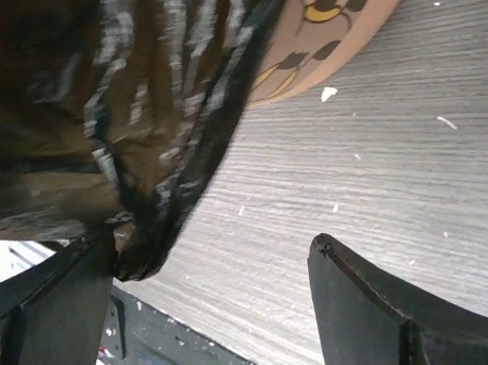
[INFO] lateral correction for the black trash bag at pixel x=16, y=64: Left.
[INFO] estimated depth of the black trash bag: 0.092 m.
